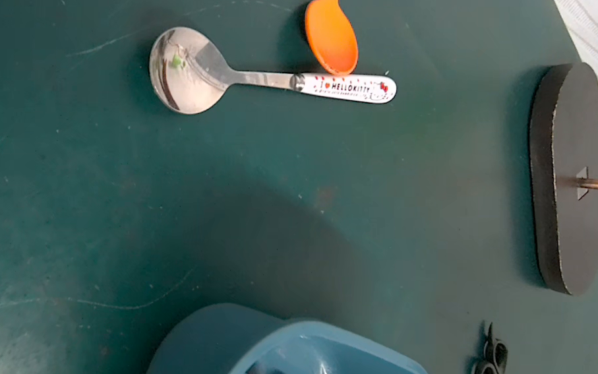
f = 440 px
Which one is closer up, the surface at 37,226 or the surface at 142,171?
The surface at 37,226.

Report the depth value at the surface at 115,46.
Approximately 7.1 inches.

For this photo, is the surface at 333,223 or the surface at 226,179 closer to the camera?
The surface at 226,179.

